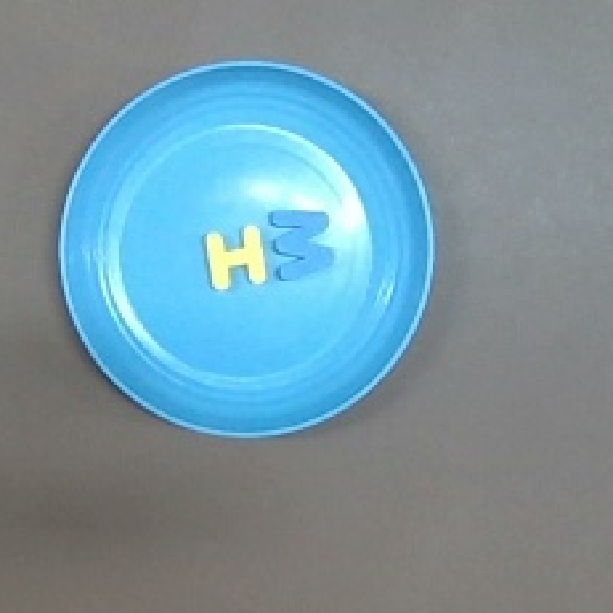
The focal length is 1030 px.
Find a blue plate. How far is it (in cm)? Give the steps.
Location: (144, 340)
Endpoints: (59, 249), (433, 249)
Size in the image = 433 − 59 = 374 px
True size ≈ 20.0 cm
Depth = focal length × true size ÷ size in the image = 1030 × 20.0 ÷ 374 = 55.1 cm
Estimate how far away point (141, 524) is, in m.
0.60
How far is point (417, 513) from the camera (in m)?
0.59
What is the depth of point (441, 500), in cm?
58.4
